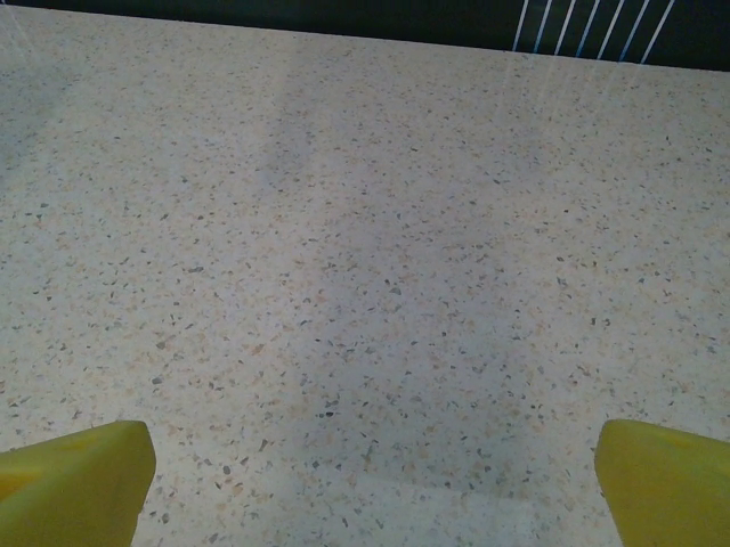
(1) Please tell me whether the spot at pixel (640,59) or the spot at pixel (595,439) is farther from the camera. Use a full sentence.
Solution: Given the spot at pixel (640,59) and the spot at pixel (595,439), the farther one from the lens is the spot at pixel (640,59).
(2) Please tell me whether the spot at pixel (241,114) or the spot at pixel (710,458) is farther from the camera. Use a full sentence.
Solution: Given the spot at pixel (241,114) and the spot at pixel (710,458), the farther one from the lens is the spot at pixel (241,114).
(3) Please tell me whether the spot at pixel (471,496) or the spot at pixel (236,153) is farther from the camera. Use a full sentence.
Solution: Given the spot at pixel (471,496) and the spot at pixel (236,153), the farther one from the lens is the spot at pixel (236,153).
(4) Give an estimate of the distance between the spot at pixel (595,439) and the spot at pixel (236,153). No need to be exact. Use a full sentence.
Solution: Measured in 3D, the distance from the spot at pixel (595,439) to the spot at pixel (236,153) is 10 inches.
